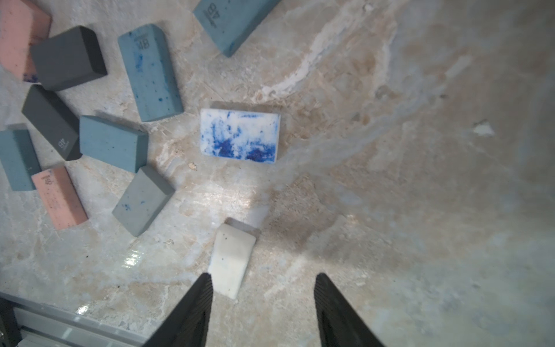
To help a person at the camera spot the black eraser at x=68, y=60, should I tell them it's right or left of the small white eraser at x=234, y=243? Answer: left
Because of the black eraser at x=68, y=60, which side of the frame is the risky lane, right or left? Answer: left
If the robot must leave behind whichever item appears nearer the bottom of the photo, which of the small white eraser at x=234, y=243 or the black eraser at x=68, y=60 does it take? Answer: the black eraser
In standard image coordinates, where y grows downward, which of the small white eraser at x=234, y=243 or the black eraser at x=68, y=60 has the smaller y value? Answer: the black eraser
